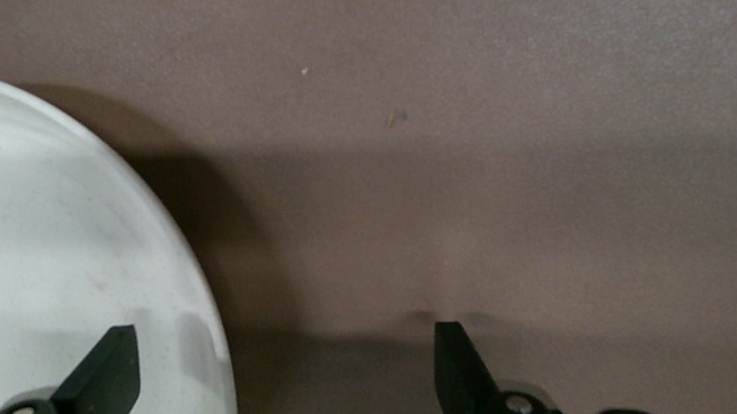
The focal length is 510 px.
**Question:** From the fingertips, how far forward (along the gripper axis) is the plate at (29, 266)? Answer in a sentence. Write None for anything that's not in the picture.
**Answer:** The remaining forward travel before the fingers are even with the plate at (29, 266) is 8 millimeters.

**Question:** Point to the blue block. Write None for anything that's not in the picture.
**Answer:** None

